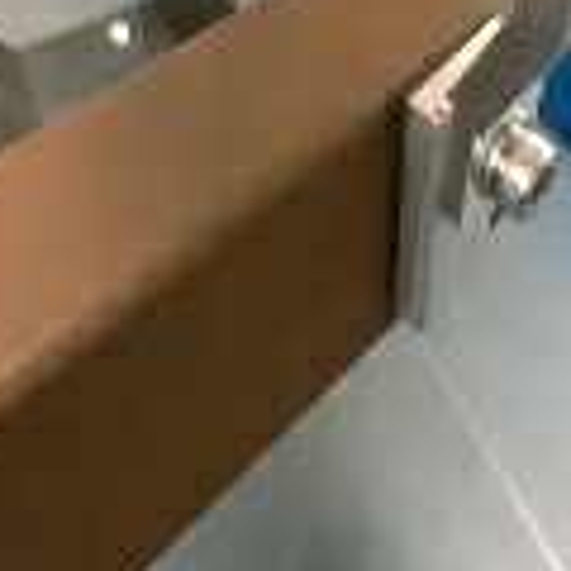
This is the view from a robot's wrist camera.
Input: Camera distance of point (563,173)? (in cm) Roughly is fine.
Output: 32 centimeters
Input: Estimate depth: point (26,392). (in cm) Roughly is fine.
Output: 9 centimeters
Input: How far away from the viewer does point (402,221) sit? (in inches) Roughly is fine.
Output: 5 inches
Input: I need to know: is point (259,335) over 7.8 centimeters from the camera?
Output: yep
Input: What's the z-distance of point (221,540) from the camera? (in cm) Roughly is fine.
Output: 24 centimeters
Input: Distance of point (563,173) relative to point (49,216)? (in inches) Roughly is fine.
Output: 10 inches
